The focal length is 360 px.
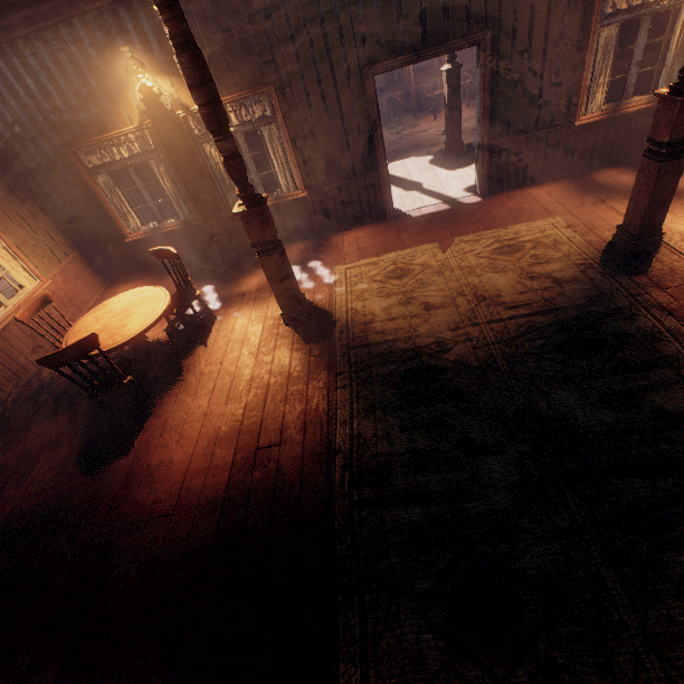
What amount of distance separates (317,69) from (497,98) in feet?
9.07

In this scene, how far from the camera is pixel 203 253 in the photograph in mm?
7099

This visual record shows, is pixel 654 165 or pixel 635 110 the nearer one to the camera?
pixel 654 165

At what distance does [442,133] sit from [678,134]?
423 inches

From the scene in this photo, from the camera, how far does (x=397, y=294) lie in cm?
488

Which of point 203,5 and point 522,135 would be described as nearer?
point 203,5

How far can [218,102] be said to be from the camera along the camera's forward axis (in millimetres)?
3411

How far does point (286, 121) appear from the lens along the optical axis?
5646mm

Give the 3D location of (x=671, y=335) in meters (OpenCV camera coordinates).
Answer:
(3.11, -0.06, 3.37)

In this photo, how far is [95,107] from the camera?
18.0 ft

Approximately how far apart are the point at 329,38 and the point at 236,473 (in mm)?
5765

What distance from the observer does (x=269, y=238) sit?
424cm

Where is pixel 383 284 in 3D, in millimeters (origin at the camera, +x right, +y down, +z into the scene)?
(600, -827, 5138)

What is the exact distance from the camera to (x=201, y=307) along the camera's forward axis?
5.96m

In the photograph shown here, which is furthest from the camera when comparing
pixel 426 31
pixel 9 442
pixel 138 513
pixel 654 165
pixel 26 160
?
pixel 26 160

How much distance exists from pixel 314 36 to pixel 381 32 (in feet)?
3.05

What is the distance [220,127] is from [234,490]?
3486mm

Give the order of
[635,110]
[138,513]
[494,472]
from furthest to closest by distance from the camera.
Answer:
1. [635,110]
2. [138,513]
3. [494,472]

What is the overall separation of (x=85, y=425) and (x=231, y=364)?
76.8 inches

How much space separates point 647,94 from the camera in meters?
5.49

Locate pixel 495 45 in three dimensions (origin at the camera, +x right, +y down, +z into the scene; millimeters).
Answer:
(2172, -4197, 5066)

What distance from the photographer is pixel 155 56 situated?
16.7 feet

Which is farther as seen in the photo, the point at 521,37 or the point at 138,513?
the point at 521,37
